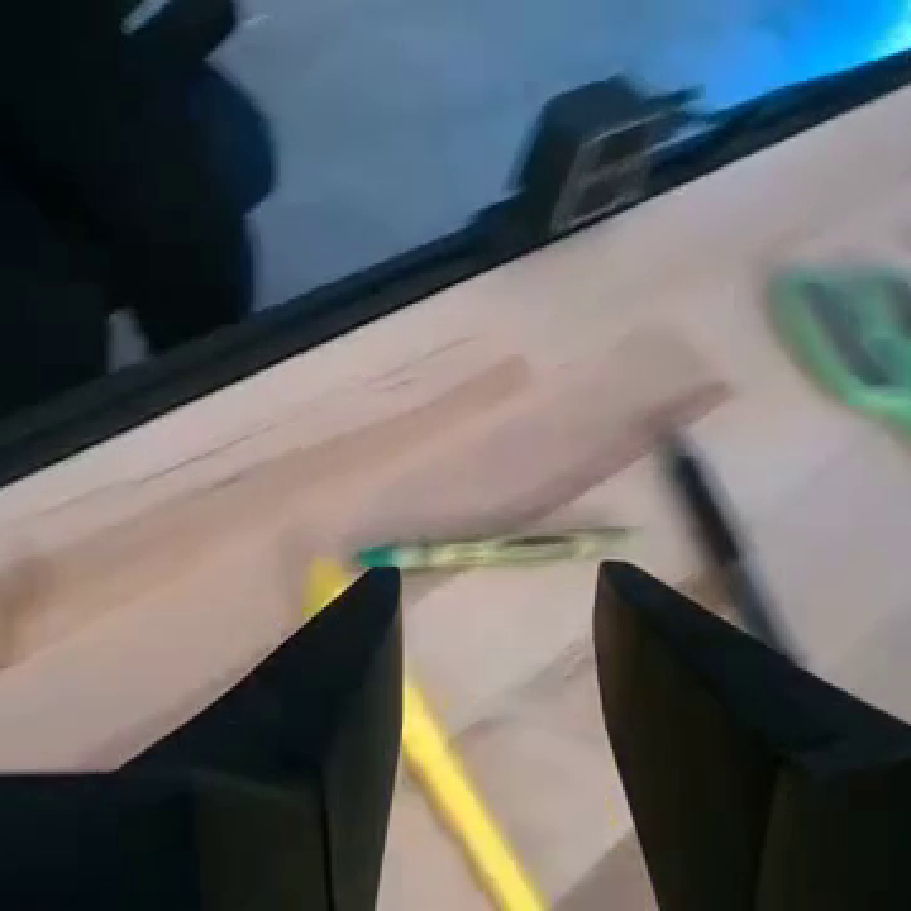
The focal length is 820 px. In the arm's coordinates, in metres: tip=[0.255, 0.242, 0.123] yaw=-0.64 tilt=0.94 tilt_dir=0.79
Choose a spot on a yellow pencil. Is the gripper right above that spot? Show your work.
Yellow pencil: pixel (441, 757)
Where the gripper would land: (363, 784)
Gap right in the picture: about 0.020 m
Gap up in the picture: about 0.006 m
Picture right, in the arm's axes = (cos(yaw), sin(yaw)) = (cos(-0.64), sin(-0.64)) = (0.802, -0.597)
Picture up, in the arm's axes = (-sin(yaw), cos(yaw)) = (0.597, 0.802)
Move = gap right * picture right + gap up * picture up = 0.020 * (0.802, -0.597) + 0.006 * (0.597, 0.802) = (0.020, -0.007) m
Goal = tip + move = (0.255, 0.242) + (0.020, -0.007) = (0.275, 0.235) m
Length of the move = sqrt(0.020^2 + (-0.007)^2) = 0.021 m
Lined up (within 0.02 m)? 0.021 >= 0.02, so no
